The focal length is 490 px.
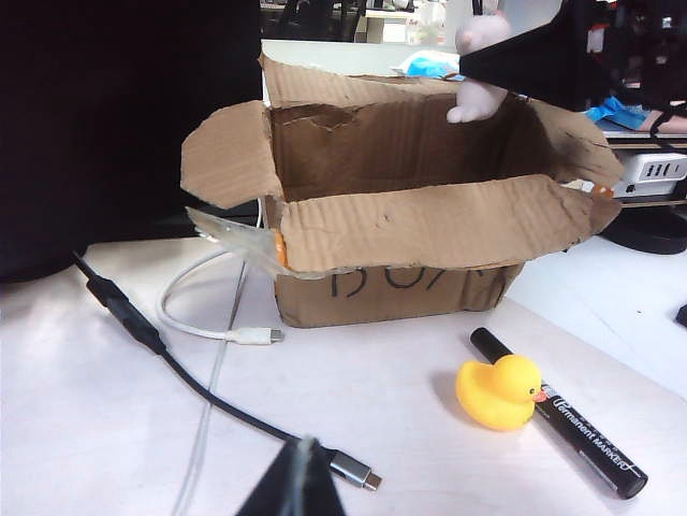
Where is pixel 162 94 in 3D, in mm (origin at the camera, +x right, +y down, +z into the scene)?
(-143, -124, 368)

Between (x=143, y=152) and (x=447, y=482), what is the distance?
12.35 inches

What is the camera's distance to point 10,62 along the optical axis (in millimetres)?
286

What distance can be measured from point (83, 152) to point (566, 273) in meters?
0.420

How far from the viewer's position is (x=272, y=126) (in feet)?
1.133

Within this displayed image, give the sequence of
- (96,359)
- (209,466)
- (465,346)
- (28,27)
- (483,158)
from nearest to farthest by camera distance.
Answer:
1. (209,466)
2. (28,27)
3. (96,359)
4. (465,346)
5. (483,158)

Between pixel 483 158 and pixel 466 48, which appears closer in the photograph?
pixel 466 48

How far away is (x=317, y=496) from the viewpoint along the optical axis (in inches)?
3.19

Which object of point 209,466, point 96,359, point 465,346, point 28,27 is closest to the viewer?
point 209,466

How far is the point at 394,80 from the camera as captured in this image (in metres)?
0.389

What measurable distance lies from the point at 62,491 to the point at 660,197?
60.5cm

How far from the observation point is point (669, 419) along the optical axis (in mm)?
310

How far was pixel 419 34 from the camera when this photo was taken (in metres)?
0.905

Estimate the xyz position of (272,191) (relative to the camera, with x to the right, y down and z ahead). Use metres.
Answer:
(-0.045, -0.038, 0.272)

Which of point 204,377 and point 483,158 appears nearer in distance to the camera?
point 204,377

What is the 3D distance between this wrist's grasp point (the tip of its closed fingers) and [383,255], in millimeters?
161

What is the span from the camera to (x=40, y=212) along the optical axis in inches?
13.28

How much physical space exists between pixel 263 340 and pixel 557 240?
20.5 cm

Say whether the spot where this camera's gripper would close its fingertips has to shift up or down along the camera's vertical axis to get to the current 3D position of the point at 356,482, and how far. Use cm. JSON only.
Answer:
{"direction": "down", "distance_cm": 7.7}

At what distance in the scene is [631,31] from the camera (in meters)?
0.229

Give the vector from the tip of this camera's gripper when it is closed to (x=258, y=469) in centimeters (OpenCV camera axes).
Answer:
(-4.1, 7.5, 16.7)

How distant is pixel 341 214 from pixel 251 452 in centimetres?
14.0

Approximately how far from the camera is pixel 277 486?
0.082m

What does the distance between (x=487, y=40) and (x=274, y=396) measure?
0.250 meters

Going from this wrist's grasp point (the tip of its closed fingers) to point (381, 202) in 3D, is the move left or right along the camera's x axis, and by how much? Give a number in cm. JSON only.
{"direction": "right", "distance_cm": 2.5}

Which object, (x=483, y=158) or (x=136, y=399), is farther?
(x=483, y=158)

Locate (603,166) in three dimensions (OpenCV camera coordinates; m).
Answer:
(0.163, -0.060, 0.318)
